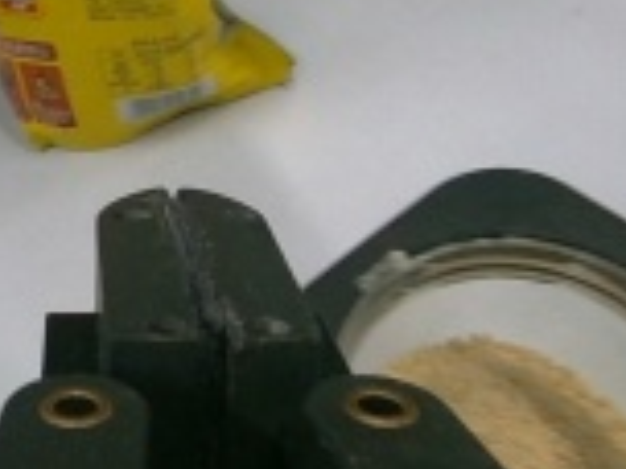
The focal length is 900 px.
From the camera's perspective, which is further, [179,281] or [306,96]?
[306,96]

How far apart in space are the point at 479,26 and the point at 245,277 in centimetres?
25.3

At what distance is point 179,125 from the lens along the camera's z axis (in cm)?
31.5

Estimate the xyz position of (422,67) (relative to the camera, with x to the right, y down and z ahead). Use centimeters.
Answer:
(3.5, -5.6, 31.7)

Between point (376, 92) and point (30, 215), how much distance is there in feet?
0.409

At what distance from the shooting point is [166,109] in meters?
0.301

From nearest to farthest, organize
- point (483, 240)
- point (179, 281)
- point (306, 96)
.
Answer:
point (179, 281)
point (483, 240)
point (306, 96)

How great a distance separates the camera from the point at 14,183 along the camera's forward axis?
0.308 m

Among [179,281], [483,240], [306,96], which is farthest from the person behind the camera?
[306,96]

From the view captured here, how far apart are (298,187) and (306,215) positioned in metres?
0.012

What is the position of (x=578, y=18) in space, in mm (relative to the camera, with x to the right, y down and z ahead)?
(85, -72, 322)

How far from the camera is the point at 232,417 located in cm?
8.2

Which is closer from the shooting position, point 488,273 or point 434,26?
point 488,273

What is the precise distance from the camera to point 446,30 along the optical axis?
12.85 inches

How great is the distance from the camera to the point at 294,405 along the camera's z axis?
0.084m

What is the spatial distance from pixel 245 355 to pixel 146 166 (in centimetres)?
23.3

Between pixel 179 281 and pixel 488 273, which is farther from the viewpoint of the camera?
pixel 488 273

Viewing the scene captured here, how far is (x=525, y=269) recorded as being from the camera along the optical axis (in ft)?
0.579

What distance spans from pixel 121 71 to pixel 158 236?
7.30 inches

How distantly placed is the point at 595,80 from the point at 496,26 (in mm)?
39

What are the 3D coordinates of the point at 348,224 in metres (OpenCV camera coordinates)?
(0.009, -0.003, 0.280)

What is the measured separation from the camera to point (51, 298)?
27.5 cm

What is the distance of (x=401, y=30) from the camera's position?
330 millimetres
